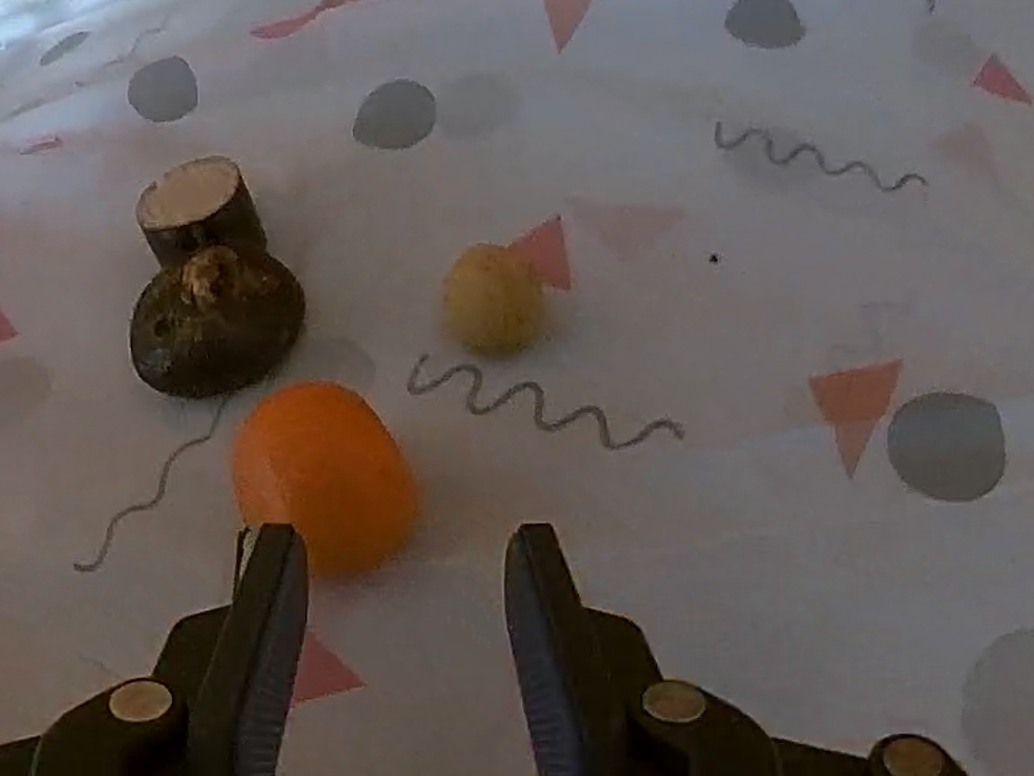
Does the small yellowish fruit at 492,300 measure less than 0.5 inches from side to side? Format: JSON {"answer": false}
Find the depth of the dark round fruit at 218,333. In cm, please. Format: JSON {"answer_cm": 19.8}
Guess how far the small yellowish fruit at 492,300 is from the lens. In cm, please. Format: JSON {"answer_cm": 18.8}
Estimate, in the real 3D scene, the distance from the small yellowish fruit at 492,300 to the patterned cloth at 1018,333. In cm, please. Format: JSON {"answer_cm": 13.5}
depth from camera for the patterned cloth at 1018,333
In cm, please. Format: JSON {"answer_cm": 15.9}
